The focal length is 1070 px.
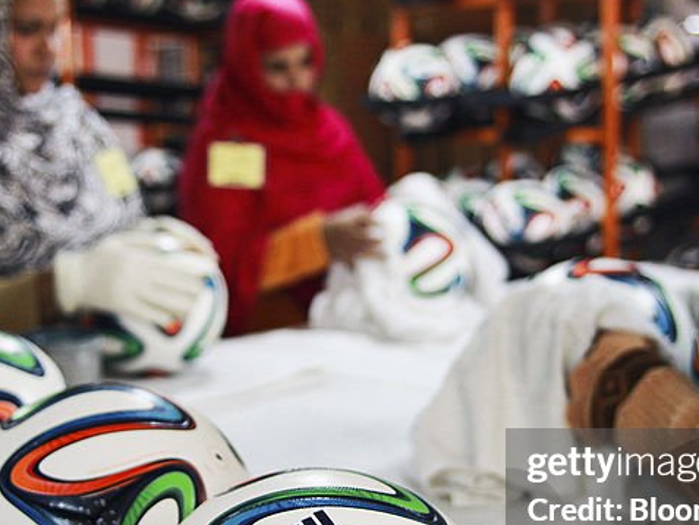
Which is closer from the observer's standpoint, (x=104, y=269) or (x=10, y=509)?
(x=10, y=509)

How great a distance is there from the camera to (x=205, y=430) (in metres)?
1.08

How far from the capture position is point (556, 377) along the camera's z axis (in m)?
1.30

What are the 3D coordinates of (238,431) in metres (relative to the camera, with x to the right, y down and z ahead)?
(-0.16, 0.25, 1.58)

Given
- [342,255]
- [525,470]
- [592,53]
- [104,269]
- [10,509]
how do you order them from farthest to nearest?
[592,53] → [342,255] → [104,269] → [525,470] → [10,509]

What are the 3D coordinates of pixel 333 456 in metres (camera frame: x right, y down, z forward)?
(-0.02, 0.26, 1.45)

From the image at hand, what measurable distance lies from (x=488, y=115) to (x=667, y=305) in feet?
11.5

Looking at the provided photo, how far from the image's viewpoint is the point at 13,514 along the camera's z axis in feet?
3.27

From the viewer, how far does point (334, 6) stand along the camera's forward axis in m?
7.27

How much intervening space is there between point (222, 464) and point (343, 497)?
258mm

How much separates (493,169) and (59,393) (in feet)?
13.0

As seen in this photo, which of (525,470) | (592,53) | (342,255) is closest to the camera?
(525,470)

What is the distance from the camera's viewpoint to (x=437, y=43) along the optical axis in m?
5.86

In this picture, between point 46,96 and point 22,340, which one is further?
point 46,96

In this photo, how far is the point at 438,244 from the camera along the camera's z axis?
2.31m

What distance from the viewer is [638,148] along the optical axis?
219 inches

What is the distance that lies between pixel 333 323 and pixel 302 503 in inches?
62.5

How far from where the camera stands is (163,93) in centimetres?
456

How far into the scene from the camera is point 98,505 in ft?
3.19

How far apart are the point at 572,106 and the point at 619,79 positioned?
0.75ft

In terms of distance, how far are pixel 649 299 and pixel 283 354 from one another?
98cm

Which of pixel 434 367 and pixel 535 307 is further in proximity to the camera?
pixel 434 367

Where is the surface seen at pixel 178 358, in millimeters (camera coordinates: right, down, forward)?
(-301, 169, 1882)
